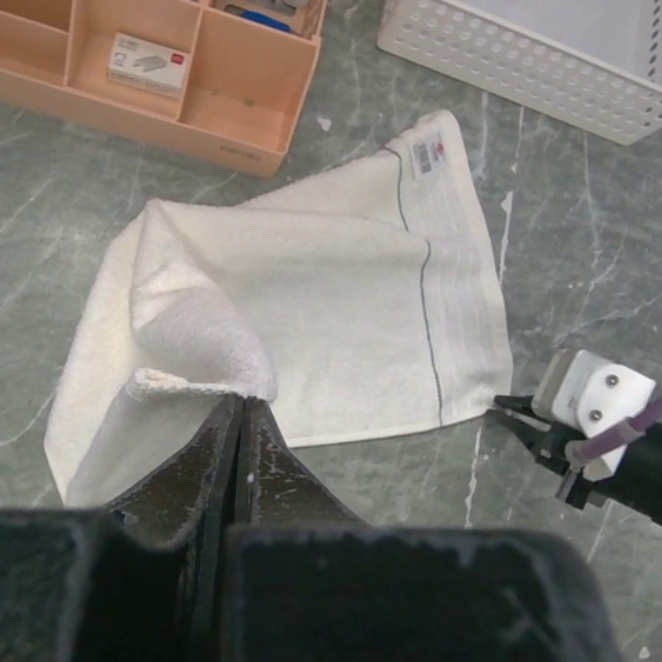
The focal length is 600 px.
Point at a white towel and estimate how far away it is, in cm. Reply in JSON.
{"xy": [308, 299], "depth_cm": 46.5}
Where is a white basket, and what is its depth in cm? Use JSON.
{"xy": [575, 58], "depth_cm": 47.5}
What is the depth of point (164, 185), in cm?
45.7
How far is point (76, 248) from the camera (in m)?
0.432
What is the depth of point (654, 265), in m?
0.551
